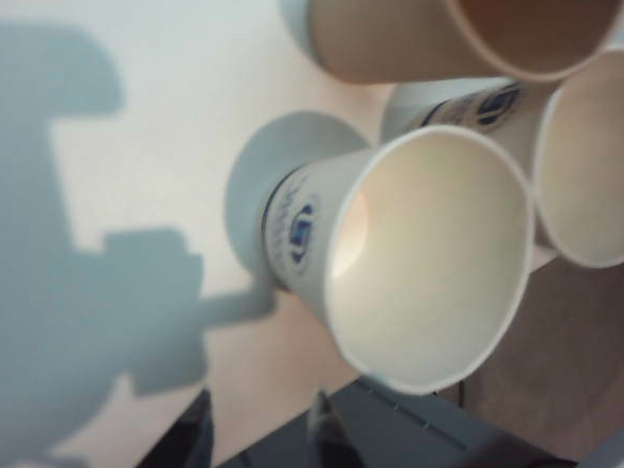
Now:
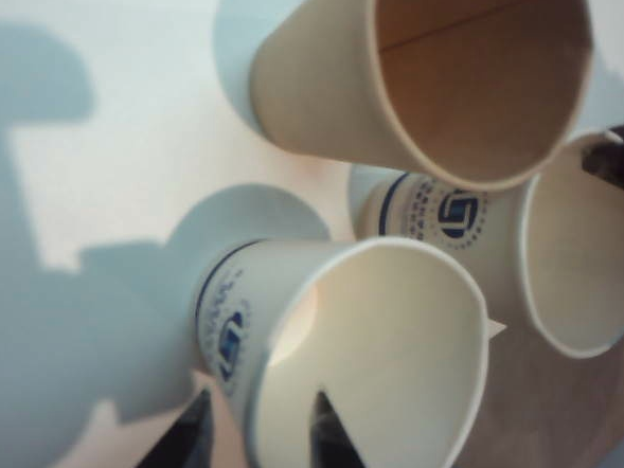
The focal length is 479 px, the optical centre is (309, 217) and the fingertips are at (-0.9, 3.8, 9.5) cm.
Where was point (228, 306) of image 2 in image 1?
[296, 205]
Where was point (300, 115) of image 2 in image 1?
[358, 33]
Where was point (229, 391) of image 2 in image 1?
[301, 270]
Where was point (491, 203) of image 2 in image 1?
[526, 96]
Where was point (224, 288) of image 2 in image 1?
[290, 194]
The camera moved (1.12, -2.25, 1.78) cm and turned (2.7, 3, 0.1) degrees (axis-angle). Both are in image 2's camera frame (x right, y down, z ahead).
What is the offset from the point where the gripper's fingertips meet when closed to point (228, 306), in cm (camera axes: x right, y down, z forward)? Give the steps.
Same point in image 1: (296, 205)
Lens distortion: small
Corrected for the turn = (296, 205) rotated by (-2.7, -3, -0.1) degrees = (271, 228)
Parallax in y = 228 - 306 = -78 px
Pixels from centre = 228 - 217 = 11 px
Depth = (focal length * move down - pixels from centre * move ahead) / parallax = (479 * (-2.25) - 11 * 1.78) / (-78) = (-1077.75 - 19.58) / (-78) = -1097.33 / (-78) = 14.1 cm
Right of the camera = (x - centre x) * depth / focal length = (228 - 309) * 14.1 / 479 = -2.4 cm
Down from the camera = (y - centre y) * depth / focal length = (306 - 217) * 14.1 / 479 = 2.6 cm
Offset = (right, down, depth) - fingertips = (-2.4, 2.6, 14.1) - (-0.9, 3.8, 9.5) = (-1.5, -1.2, 4.6) cm
If I closed now, would that point be between the fingertips? no
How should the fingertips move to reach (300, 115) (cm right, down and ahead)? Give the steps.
Same point in image 1: (358, 33)
Lens distortion: small
Corrected for the turn = (358, 33) rotated by (-2.7, -3, -0.1) degrees = (332, 59)
Parallax in y = 59 - 115 = -56 px
Pixels from centre = 59 - 217 = -158 px
Depth = (focal length * move down - pixels from centre * move ahead) / parallax = (479 * (-2.25) - (-158) * 1.78) / (-56) = (-1077.75 - (-281.24)) / (-56) = -796.51 / (-56) = 14.2 cm
Right of the camera = (x - centre x) * depth / focal length = (300 - 309) * 14.2 / 479 = -0.3 cm
Down from the camera = (y - centre y) * depth / focal length = (115 - 217) * 14.2 / 479 = -3.0 cm
Offset = (right, down, depth) - fingertips = (-0.3, -3.0, 14.2) - (-0.9, 3.8, 9.5) = (0.6, -6.8, 4.7) cm
If I closed now, would that point be between the fingertips? no
